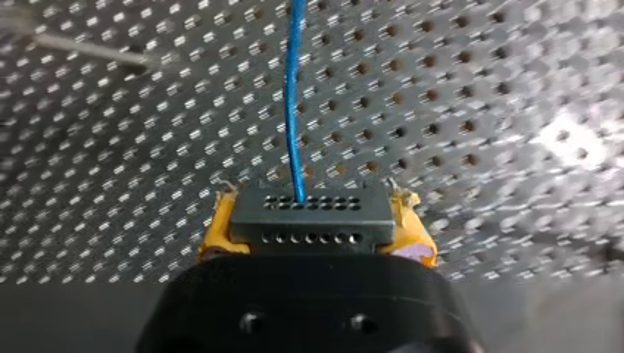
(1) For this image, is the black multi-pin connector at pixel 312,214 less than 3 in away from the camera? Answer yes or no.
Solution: no
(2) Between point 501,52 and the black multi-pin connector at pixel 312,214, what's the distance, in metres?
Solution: around 0.200 m
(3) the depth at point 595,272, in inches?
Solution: around 10.8 in
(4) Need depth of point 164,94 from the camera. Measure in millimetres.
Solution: around 310 mm
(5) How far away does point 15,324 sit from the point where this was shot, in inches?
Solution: around 14.7 in
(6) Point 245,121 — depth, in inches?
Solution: around 11.9 in
